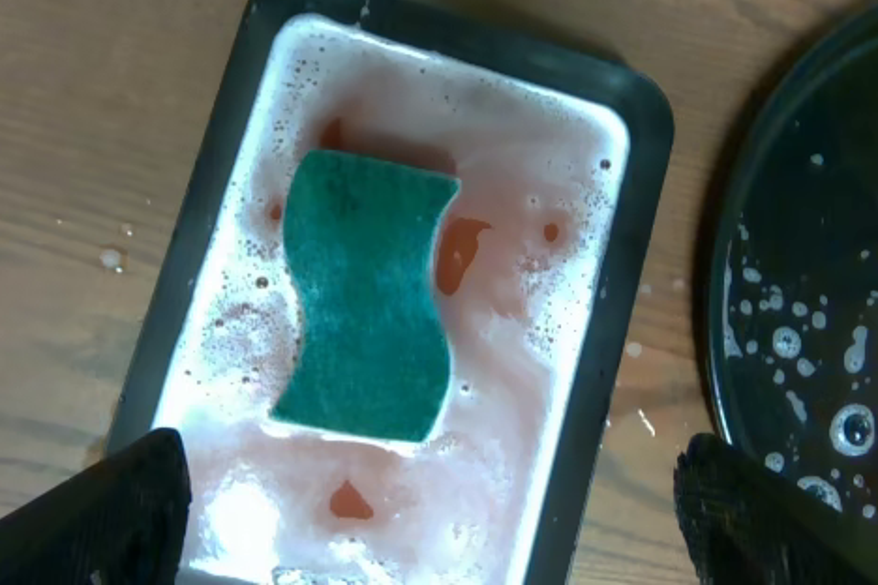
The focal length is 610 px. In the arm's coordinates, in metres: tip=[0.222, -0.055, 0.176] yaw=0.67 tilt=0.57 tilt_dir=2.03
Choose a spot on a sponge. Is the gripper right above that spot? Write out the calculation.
Sponge: at (364, 390)
Going straight down, the gripper lands at: (375, 364)
Gap right in the picture ~ -0.004 m
Gap up in the picture ~ -0.011 m
Picture right, in the arm's axes = (cos(yaw), sin(yaw)) = (cos(0.67), sin(0.67)) = (0.784, 0.621)
Picture up, in the arm's axes = (-sin(yaw), cos(yaw)) = (-0.621, 0.784)
Move = gap right * picture right + gap up * picture up = -0.004 * (0.784, 0.621) + (-0.011) * (-0.621, 0.784) = (0.004, -0.011) m
New position = tip + move = (0.222, -0.055) + (0.004, -0.011) = (0.226, -0.066) m
Distance to move = sqrt(0.004**2 + (-0.011)**2) = 0.012 m
Lined up (within 0.02 m)? 0.012 < 0.02, so yes
